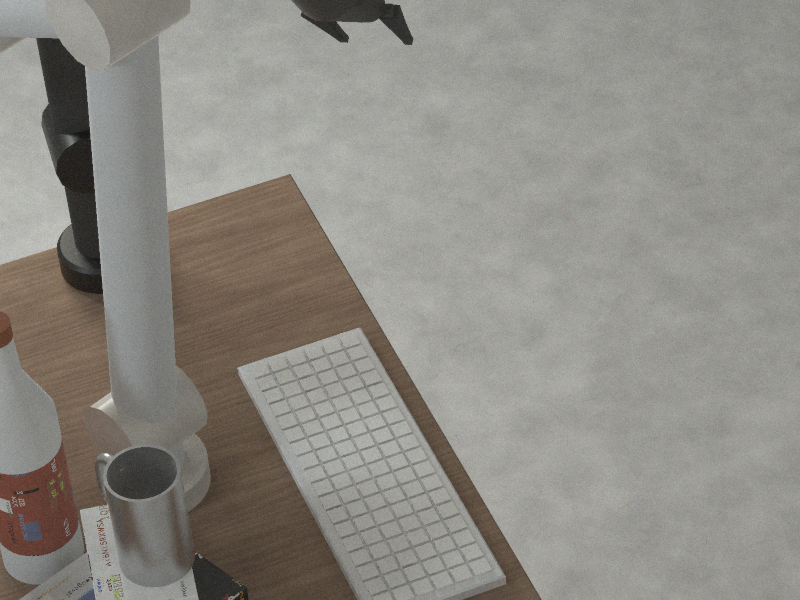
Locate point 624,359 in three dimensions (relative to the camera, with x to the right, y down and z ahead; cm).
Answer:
(28.8, 7.6, 366.8)

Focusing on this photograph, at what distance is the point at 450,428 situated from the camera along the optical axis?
359.8 centimetres

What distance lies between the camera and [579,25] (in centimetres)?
416.3

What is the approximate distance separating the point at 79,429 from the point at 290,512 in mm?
240

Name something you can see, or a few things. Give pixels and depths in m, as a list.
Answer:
- mug (147, 513): 2.381 m

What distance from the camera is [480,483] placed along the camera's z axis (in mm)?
3528

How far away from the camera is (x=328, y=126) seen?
403.3 cm

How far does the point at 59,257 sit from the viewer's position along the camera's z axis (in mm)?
2912

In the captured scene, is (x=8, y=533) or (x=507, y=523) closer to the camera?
(x=8, y=533)

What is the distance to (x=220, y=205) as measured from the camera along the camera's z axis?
3.001 m

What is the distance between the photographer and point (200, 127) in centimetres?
404.8

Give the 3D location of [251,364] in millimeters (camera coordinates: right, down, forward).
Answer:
(-146, 63, 2809)

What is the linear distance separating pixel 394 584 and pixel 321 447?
0.188 metres

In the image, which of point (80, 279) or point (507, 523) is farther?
point (507, 523)

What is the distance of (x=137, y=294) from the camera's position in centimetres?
248.2

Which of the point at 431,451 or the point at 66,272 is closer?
the point at 431,451

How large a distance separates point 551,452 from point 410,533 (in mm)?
942

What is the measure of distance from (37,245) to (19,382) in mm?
1411
